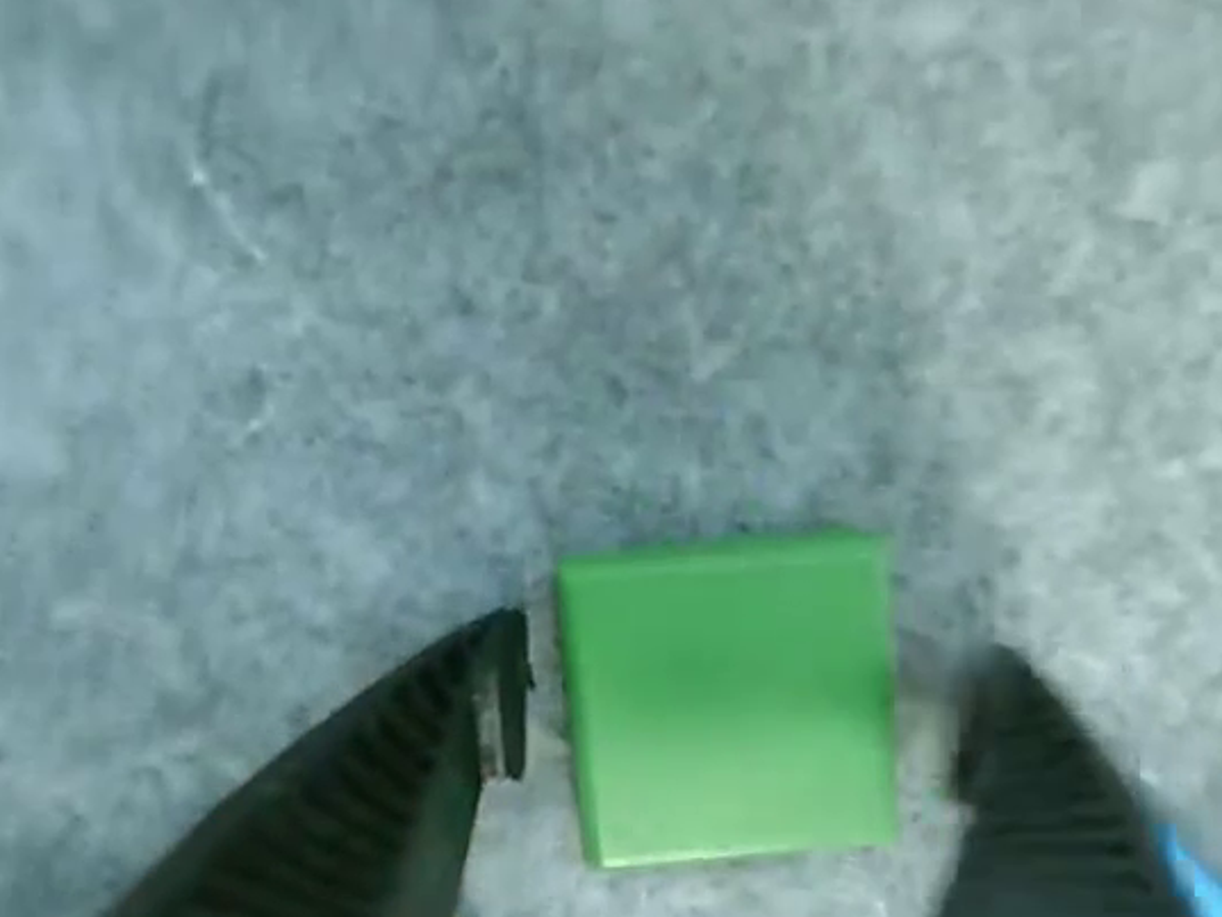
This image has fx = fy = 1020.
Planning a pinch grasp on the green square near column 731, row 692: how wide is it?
It measures about 3.4 centimeters.
